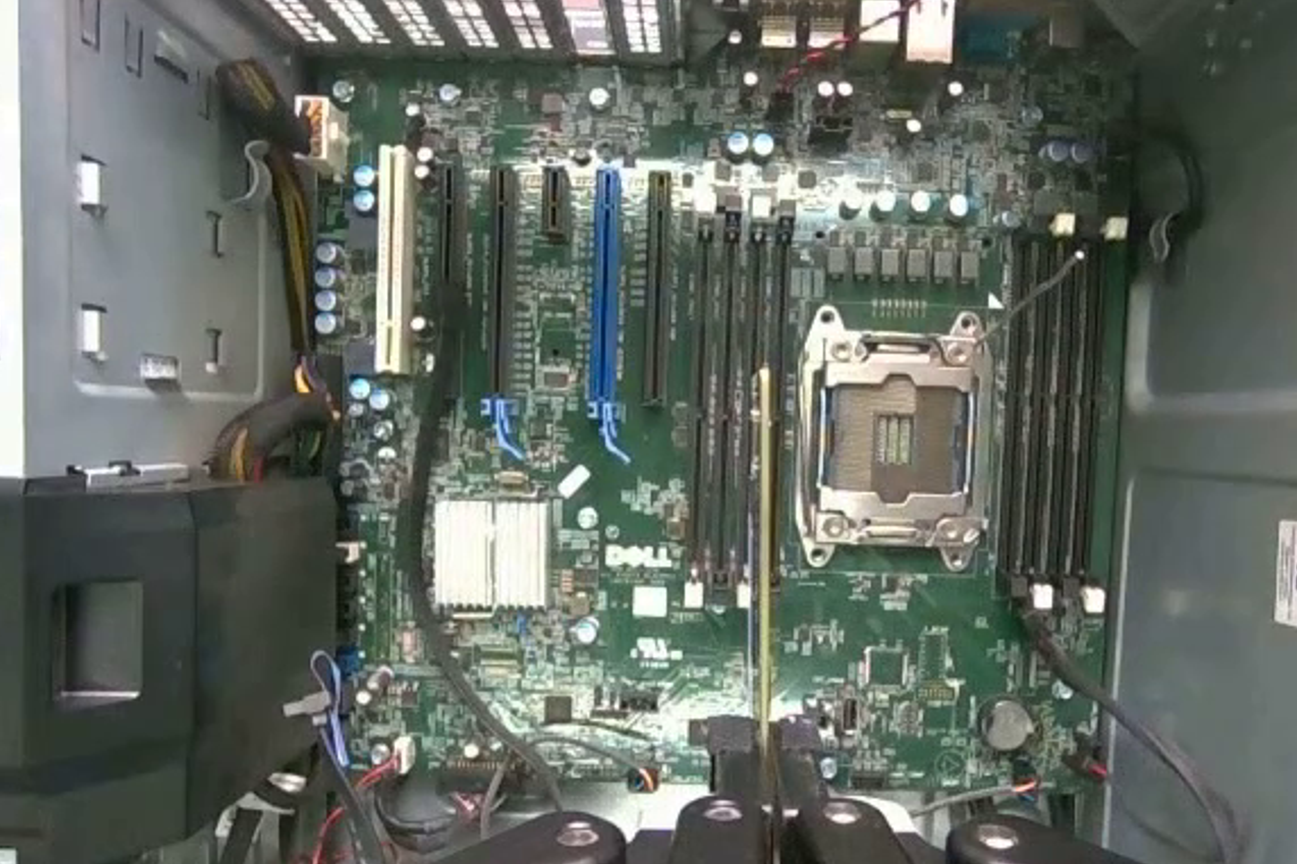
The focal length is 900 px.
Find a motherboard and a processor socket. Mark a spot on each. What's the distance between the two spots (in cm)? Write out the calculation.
Motherboard: at (719, 243), depth ≈ 35.3 cm
Processor socket: at (892, 402), depth ≈ 35.7 cm
Gap across the image ≈ 9.3 cm
Depth gap = 35.7 − 35.3 = 0.4 cm
Total distance = √(gap across the image² + depth gap²) = √(9.3² + 0.4²) = 9.3 cm
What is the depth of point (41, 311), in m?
0.22
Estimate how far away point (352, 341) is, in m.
0.35
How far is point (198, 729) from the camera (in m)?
0.25
